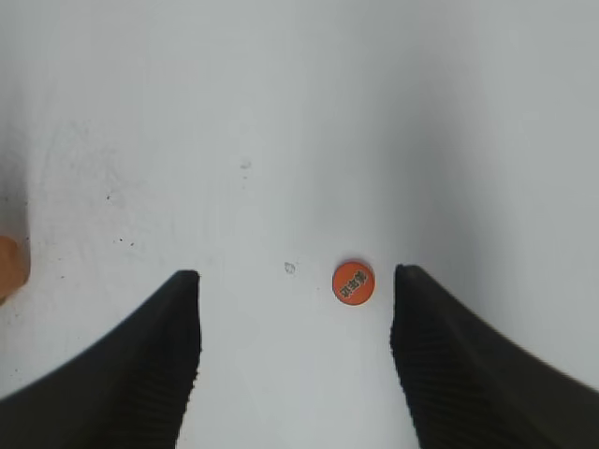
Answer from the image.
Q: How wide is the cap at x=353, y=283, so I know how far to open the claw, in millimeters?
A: 29 mm.
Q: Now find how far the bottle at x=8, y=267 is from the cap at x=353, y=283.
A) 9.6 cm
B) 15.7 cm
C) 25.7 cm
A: C) 25.7 cm
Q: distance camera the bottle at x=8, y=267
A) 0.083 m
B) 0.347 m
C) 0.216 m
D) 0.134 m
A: B) 0.347 m
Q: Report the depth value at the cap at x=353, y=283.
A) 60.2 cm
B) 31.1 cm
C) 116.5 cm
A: B) 31.1 cm
